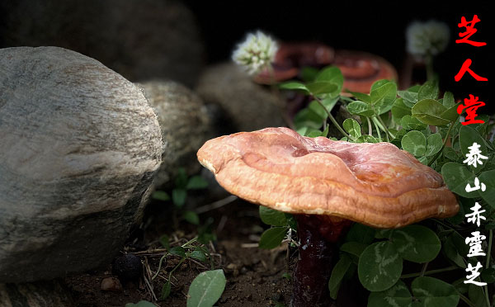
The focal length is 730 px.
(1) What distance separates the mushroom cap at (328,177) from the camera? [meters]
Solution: 0.268m, roughly.
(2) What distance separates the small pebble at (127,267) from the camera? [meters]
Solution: 0.328m, roughly.
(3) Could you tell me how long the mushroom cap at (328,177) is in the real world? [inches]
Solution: Somewhere around 3.8in.
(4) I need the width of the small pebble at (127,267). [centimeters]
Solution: Something like 1.4cm.
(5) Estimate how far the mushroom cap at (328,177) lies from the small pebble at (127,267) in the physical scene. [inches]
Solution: Around 4.4in, point to point.
